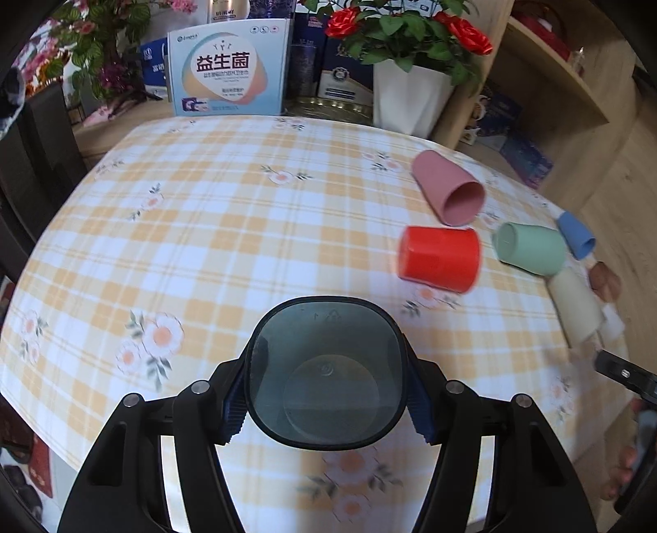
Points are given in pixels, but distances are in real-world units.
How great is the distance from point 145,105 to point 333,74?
590mm

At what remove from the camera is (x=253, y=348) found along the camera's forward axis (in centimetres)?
8.2

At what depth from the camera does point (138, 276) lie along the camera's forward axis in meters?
0.192

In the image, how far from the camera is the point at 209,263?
213 mm

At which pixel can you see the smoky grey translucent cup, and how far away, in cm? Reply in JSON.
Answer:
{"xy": [327, 373], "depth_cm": 8.0}

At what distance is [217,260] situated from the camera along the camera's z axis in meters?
0.217

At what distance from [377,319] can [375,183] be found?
275 mm

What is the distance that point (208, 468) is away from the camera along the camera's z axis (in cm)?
4.3

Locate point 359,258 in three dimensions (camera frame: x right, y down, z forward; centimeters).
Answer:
(3.1, -1.3, 24.4)

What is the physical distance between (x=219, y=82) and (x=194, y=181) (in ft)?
1.072

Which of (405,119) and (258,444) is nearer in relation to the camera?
(258,444)

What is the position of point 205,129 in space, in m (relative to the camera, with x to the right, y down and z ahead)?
(-0.215, -0.254, 0.360)

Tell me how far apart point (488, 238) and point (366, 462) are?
31.9 cm

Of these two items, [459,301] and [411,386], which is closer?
[411,386]

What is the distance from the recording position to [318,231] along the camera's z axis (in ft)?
0.839

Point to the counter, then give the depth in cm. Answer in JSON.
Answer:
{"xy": [205, 254], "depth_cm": 21.8}

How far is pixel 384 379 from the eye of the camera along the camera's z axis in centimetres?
8.1

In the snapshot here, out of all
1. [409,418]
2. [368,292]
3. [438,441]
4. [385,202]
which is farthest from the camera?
[385,202]

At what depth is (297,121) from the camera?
0.410 meters
